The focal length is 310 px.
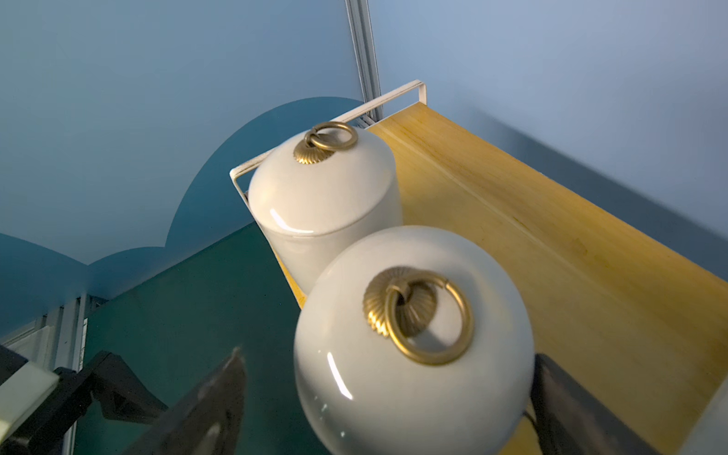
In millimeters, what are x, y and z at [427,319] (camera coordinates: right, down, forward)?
(18, 23, 85)

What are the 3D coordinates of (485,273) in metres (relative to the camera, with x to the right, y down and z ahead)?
(0.038, 0.013, 0.096)

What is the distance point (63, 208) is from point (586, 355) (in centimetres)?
73.9

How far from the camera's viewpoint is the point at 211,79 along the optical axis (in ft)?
1.777

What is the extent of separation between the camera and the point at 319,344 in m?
0.095

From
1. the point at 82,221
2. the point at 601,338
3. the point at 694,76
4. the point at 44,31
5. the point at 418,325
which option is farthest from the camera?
the point at 82,221

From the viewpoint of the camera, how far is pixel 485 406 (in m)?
0.080

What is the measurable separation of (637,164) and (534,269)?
248mm

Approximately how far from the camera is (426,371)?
82 mm

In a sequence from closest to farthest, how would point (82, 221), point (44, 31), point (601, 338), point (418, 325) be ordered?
point (418, 325) < point (601, 338) < point (44, 31) < point (82, 221)

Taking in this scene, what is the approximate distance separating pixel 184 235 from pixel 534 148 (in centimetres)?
69.0

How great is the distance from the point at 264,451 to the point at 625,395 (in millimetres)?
474

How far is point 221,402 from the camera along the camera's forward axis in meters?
0.094

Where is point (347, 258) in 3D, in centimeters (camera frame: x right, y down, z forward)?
(-0.5, 1.0, 10.8)

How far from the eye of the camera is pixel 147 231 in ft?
2.115

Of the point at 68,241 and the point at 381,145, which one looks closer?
the point at 381,145

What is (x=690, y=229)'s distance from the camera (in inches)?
11.76

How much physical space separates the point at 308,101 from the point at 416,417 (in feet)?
2.155

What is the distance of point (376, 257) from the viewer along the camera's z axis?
10.3 centimetres

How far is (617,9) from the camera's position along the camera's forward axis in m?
0.252

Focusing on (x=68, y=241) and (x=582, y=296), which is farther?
(x=68, y=241)

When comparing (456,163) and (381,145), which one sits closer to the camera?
(381,145)

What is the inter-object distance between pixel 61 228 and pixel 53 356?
215 millimetres
